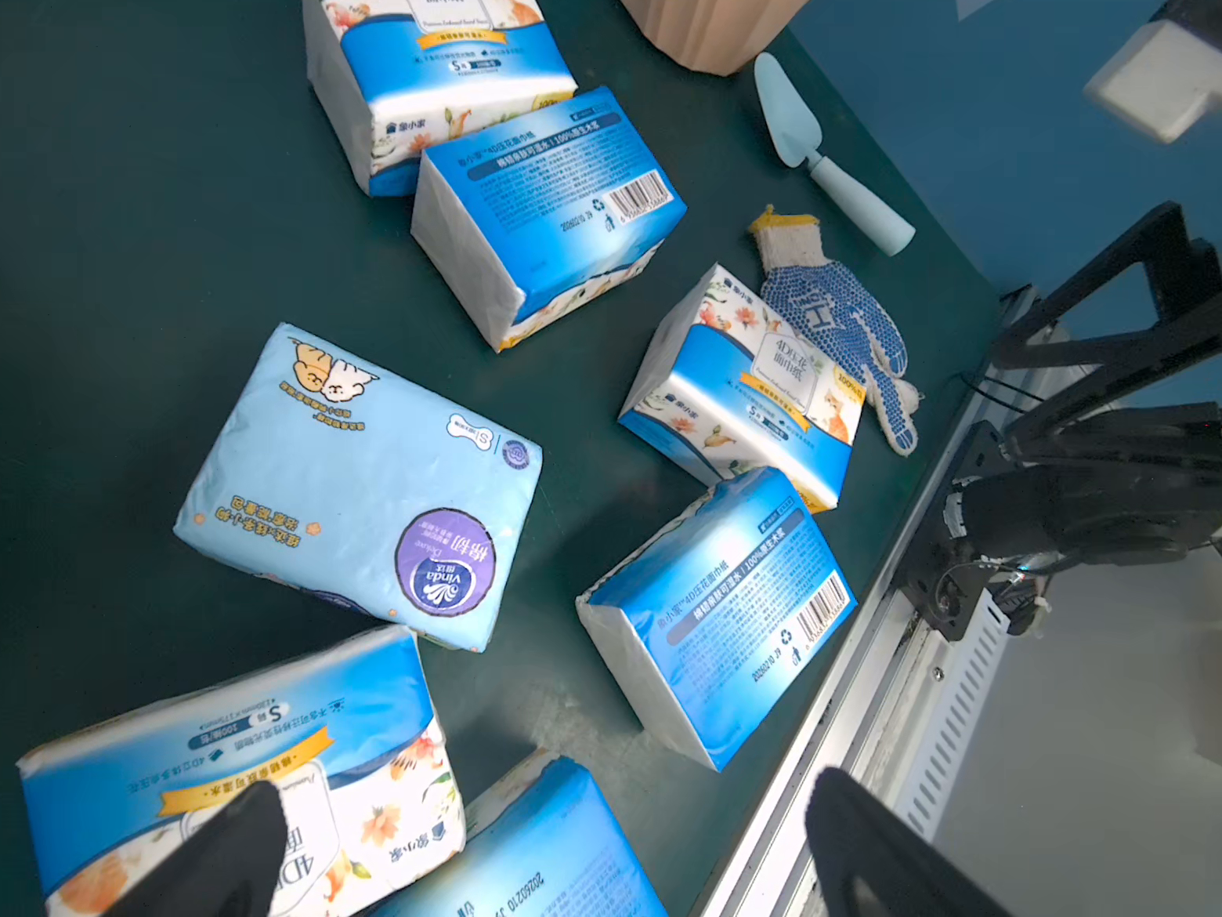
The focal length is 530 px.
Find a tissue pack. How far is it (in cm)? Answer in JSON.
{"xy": [550, 206], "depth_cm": 28.3}
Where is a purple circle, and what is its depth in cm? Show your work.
Location: (446, 549)
Edges: (396, 562), (495, 562)
Size in the image = 495 - 396 = 99 px
True size ~ 4.3 cm
Depth = focal length * true size / size in the image = 530 * 4.3 / 99 = 23.0 cm
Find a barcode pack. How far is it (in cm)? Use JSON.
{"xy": [722, 605], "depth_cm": 26.4}
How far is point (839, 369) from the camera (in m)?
0.336
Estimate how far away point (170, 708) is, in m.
0.184
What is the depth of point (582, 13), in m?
0.418
